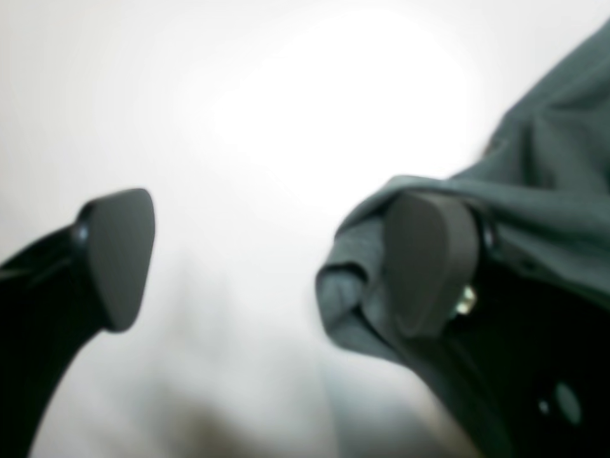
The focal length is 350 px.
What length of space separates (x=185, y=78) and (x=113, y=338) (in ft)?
0.526

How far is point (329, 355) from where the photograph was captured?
0.167 m

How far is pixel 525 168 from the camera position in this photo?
130 millimetres

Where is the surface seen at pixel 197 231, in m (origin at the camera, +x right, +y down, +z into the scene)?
(-0.059, 0.002, 0.186)

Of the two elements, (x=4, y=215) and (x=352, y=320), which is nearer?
(x=352, y=320)

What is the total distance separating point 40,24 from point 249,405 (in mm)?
276

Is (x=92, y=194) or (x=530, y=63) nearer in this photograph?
(x=530, y=63)

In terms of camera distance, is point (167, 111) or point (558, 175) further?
point (167, 111)

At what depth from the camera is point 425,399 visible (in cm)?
15.6

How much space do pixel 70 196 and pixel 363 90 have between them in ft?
0.619

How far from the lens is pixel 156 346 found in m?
0.192

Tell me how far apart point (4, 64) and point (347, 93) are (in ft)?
0.807

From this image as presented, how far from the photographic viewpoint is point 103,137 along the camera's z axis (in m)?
0.202

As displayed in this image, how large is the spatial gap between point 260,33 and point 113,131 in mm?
105

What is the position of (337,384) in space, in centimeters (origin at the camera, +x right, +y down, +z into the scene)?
(1.5, 7.4, 16.6)

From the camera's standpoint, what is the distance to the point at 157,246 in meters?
0.192

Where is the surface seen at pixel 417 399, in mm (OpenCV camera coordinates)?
(49, 76, 157)

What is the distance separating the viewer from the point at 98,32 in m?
0.204

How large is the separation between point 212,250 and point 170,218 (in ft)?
0.106

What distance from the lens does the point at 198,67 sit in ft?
0.610

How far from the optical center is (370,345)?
0.527 ft
